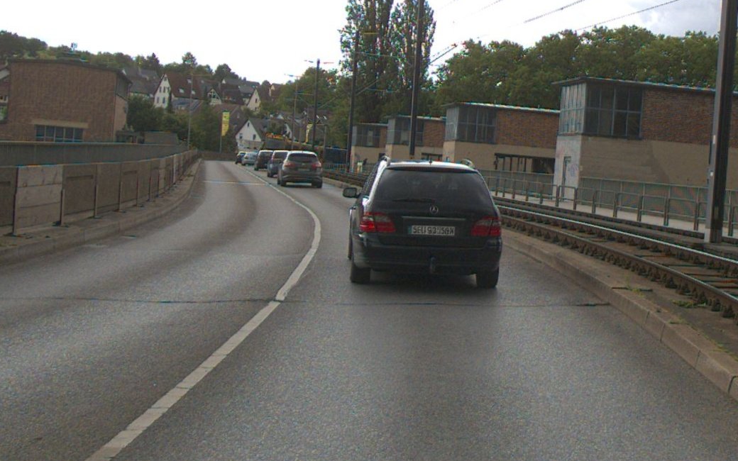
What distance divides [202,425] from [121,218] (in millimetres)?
13834

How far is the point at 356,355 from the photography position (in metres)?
8.93

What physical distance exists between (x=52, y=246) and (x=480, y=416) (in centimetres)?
1040

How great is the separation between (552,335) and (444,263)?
2577 millimetres

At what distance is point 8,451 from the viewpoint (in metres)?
6.13

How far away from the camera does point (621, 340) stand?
384 inches

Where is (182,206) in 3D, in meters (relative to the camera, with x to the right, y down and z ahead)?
(-4.32, -0.54, 27.27)

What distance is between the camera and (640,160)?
51790 mm

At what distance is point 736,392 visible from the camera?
7.69 meters

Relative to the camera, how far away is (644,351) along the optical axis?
30.6ft

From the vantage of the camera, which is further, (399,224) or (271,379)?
(399,224)

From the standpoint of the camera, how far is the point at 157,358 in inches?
337

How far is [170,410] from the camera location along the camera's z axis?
707 centimetres

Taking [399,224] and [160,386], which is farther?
[399,224]

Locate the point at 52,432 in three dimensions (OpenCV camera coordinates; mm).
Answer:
(-1707, 1044, 6488)

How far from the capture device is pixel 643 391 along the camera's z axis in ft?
25.6

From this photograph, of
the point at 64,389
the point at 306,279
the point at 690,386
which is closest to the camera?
the point at 64,389

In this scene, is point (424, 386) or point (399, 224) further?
point (399, 224)

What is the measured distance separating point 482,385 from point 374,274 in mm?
5652

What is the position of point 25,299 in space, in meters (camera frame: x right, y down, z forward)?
(-3.25, 0.62, 11.36)

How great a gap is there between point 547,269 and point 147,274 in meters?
5.38

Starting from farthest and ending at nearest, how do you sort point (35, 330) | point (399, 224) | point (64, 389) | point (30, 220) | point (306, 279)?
point (30, 220)
point (306, 279)
point (399, 224)
point (35, 330)
point (64, 389)

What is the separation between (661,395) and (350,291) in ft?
18.4
